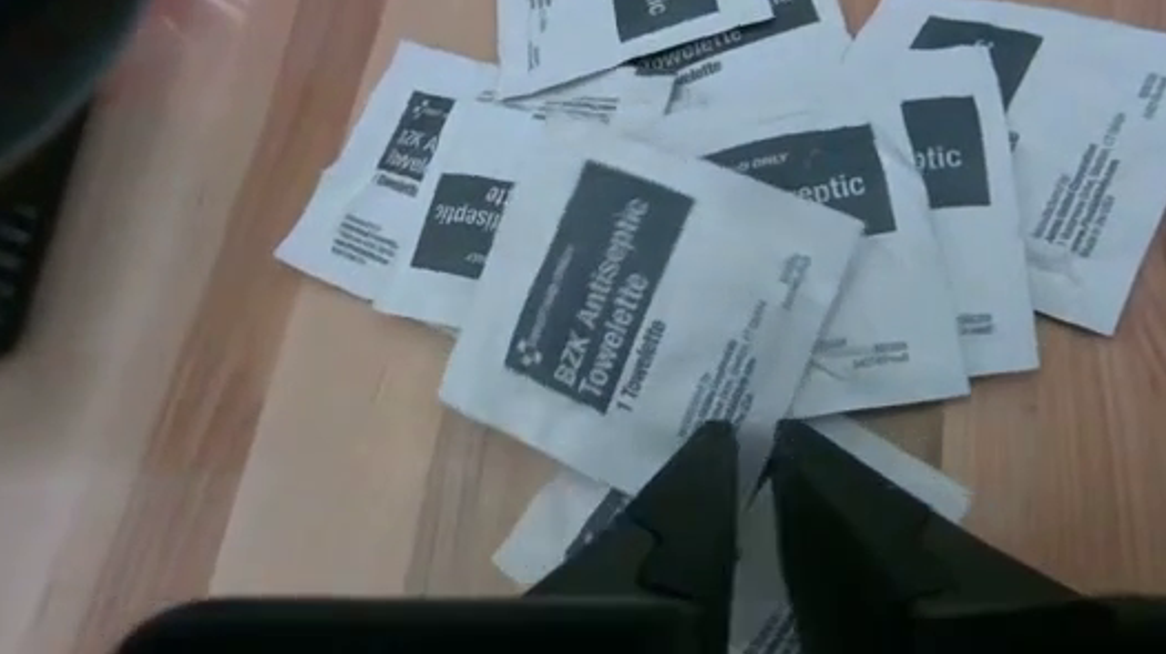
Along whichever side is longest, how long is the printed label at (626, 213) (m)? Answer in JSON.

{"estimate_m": 0.040}

